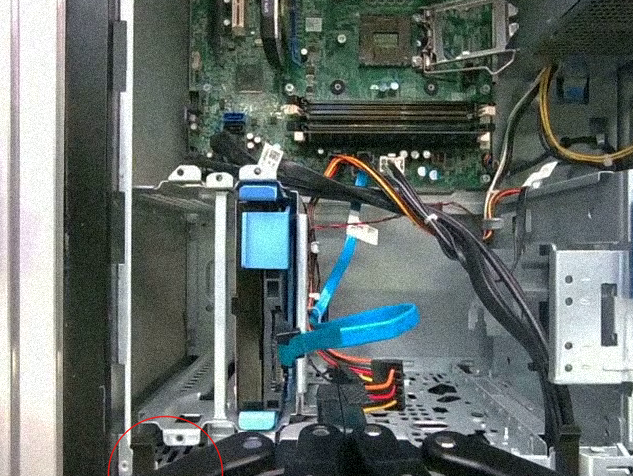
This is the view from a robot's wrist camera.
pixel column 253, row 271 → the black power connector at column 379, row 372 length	79 mm.
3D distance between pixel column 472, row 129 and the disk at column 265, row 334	233 mm.
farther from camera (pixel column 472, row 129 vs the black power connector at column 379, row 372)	Pixel column 472, row 129.
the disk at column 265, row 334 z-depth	191 mm.
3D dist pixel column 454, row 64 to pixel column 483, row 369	248 mm.
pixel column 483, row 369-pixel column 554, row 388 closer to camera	Pixel column 554, row 388.
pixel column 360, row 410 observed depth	140 mm.
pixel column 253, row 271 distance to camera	197 mm.
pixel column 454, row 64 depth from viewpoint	331 mm.
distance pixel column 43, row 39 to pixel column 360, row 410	405 mm.
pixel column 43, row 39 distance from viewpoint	357 mm.
